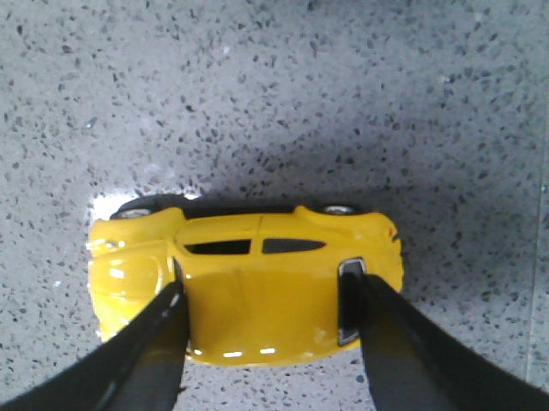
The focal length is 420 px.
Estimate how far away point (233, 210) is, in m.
0.152
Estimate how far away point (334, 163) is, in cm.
14.7
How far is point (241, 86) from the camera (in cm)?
14.3
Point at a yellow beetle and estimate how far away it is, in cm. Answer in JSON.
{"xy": [269, 276], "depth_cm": 11.4}
